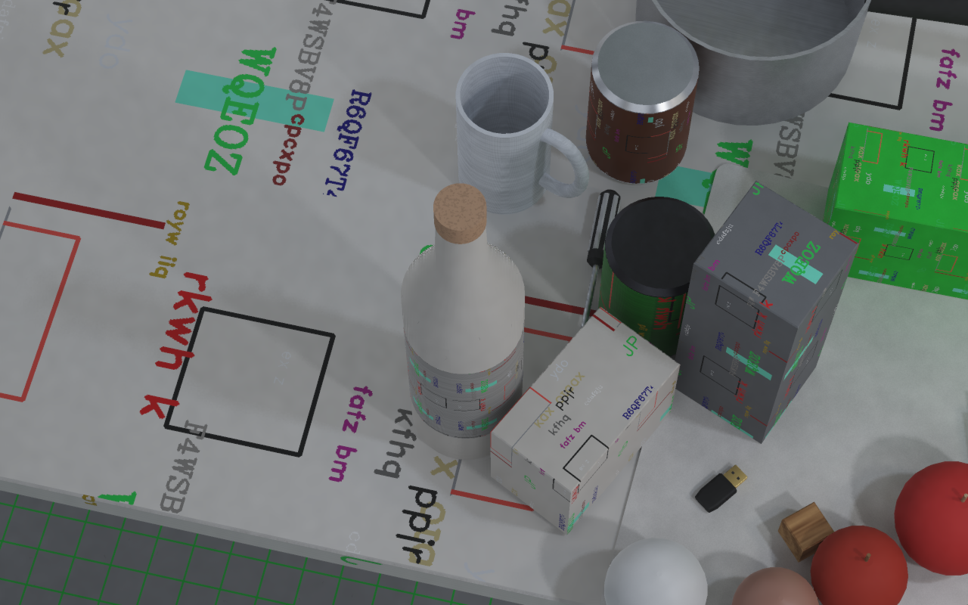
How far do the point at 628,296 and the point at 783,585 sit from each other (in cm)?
21.3

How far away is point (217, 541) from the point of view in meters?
2.365

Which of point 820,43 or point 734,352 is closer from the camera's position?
point 734,352

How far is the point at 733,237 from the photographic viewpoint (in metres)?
1.288

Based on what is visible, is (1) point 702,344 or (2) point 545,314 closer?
(1) point 702,344

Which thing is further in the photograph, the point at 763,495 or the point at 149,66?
the point at 149,66

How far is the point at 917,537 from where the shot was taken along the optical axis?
1.355m

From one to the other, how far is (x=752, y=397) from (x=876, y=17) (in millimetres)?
362

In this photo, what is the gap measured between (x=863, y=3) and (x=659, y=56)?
0.602 feet

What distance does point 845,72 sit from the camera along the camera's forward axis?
156.1 centimetres

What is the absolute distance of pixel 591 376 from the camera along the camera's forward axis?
4.487 ft

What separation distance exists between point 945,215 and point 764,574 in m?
0.270

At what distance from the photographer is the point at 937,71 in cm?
156.4

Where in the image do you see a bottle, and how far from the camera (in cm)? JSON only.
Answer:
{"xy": [462, 329], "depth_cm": 125.6}

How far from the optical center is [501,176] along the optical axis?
1463mm

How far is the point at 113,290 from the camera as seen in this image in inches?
58.72

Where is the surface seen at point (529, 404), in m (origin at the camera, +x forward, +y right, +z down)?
(1.360, 0.030, 0.066)

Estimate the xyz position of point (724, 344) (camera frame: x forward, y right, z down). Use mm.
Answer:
(1346, 154, 27)
